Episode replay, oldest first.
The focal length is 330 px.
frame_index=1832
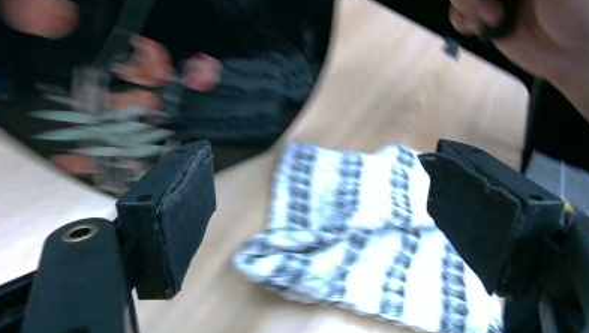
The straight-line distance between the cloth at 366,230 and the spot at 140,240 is 15.8cm.
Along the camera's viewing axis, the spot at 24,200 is 18.6cm out.
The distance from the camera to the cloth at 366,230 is 20.4cm.
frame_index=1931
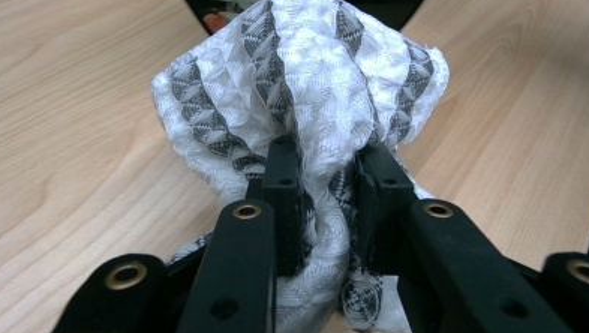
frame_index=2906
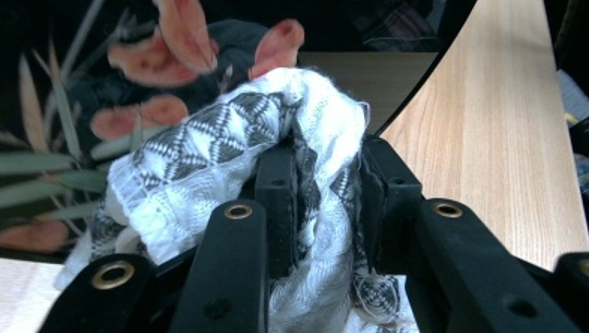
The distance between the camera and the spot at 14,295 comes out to 11.2cm.
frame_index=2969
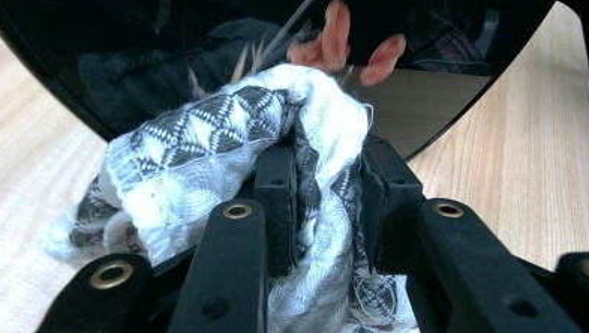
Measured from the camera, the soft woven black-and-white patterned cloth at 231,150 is 8.6cm away.
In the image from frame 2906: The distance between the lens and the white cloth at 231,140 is 8.5cm.
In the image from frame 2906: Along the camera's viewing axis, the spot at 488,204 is 17.7cm out.
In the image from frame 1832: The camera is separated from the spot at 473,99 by 37.5cm.
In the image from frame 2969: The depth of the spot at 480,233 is 6.7cm.
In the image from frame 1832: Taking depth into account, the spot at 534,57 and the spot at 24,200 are 34.3cm apart.
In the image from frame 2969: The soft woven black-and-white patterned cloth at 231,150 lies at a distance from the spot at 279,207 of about 2.0cm.
